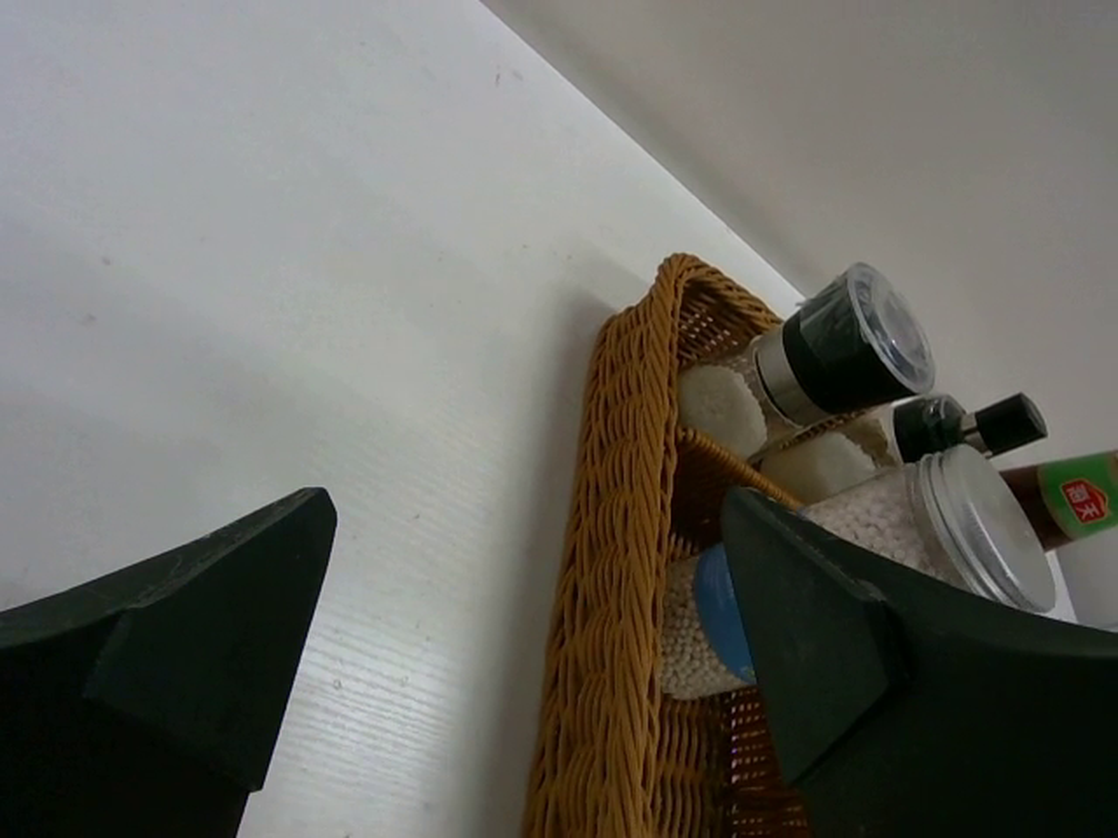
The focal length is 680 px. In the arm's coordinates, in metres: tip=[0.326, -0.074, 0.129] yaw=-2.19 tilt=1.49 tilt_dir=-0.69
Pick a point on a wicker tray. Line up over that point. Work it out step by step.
Wicker tray: at (634, 760)
Going straight down, the gripper lands at: (312, 627)
Offset right in the image ≈ 0.088 m
Offset up in the image ≈ -0.039 m
Image right, in the arm's axes = (cos(yaw), sin(yaw)) = (cos(-2.19), sin(-2.19)) = (-0.580, -0.814)
Image up, in the arm's axes = (-sin(yaw), cos(yaw)) = (0.814, -0.580)
Move = offset right × image right + offset up × image up = 0.088 × (-0.580, -0.814) + (-0.039) × (0.814, -0.580) = (-0.083, -0.049) m
Goal = tip + move = (0.326, -0.074) + (-0.083, -0.049) = (0.243, -0.123) m
Length of the move = √((-0.083)² + (-0.049)²) = 0.096 m
Lined up before moving (within 0.02 m)? 0.096 ≥ 0.02, so no
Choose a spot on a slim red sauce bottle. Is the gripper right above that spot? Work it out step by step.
Slim red sauce bottle: at (1066, 496)
Going straight down, the gripper lands at: (312, 627)
Offset right in the image ≈ 0.307 m
Offset up in the image ≈ 0.086 m
Image right, in the arm's axes = (cos(yaw), sin(yaw)) = (cos(-2.19), sin(-2.19)) = (-0.580, -0.814)
Image up, in the arm's axes = (-sin(yaw), cos(yaw)) = (0.814, -0.580)
Move = offset right × image right + offset up × image up = 0.307 × (-0.580, -0.814) + 0.086 × (0.814, -0.580) = (-0.108, -0.300) m
Goal = tip + move = (0.326, -0.074) + (-0.108, -0.300) = (0.218, -0.374) m
Length of the move = √((-0.108)² + (-0.300)²) = 0.319 m
Lined up (within 0.02 m)? 0.319 ≥ 0.02, so no
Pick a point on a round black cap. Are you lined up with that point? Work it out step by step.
Round black cap: at (1010, 423)
Going straight down, the gripper lands at: (312, 627)
Offset right in the image ≈ 0.266 m
Offset up in the image ≈ 0.114 m
Image right, in the arm's axes = (cos(yaw), sin(yaw)) = (cos(-2.19), sin(-2.19)) = (-0.580, -0.814)
Image up, in the arm's axes = (-sin(yaw), cos(yaw)) = (0.814, -0.580)
Move = offset right × image right + offset up × image up = 0.266 × (-0.580, -0.814) + 0.114 × (0.814, -0.580) = (-0.061, -0.283) m
Goal = tip + move = (0.326, -0.074) + (-0.061, -0.283) = (0.265, -0.357) m
Length of the move = √((-0.061)² + (-0.283)²) = 0.289 m
Lined up (within 0.02 m)? 0.289 ≥ 0.02, so no
